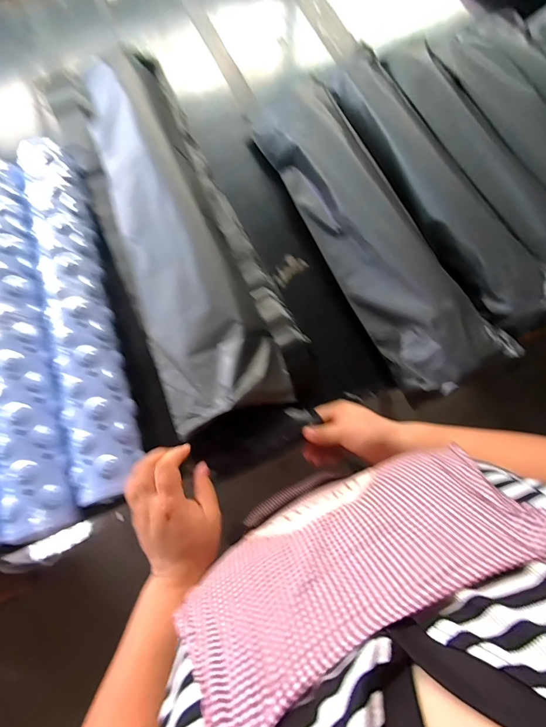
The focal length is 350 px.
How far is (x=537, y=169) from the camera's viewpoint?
0.608m

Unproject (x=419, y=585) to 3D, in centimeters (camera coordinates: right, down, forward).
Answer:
(8.5, 12.8, 20.2)

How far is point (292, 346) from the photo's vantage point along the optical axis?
533mm

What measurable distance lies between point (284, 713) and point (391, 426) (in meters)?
0.310

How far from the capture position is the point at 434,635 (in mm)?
177

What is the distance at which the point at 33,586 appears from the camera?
4.437ft

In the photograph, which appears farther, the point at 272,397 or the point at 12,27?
the point at 12,27

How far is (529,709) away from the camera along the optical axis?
141mm

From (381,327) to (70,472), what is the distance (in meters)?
0.485

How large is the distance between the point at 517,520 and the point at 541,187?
2.059 feet

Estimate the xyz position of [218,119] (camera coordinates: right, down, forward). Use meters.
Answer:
(-0.116, -0.518, 0.740)

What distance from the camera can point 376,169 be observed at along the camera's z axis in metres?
0.618

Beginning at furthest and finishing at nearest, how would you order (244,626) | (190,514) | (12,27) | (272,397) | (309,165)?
(12,27) > (309,165) > (272,397) > (190,514) > (244,626)

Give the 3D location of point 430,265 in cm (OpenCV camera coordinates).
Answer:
(24.1, -15.0, 53.4)

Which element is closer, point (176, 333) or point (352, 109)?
point (176, 333)

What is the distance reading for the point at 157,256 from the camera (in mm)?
519

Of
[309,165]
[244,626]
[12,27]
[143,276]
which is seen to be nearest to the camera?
[244,626]

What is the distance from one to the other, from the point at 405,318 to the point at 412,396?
4.64 inches

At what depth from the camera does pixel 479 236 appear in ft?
1.821

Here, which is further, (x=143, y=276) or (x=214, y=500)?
(x=143, y=276)

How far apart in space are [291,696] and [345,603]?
53mm

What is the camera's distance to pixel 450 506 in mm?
251

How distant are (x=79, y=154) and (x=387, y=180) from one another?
0.579 m
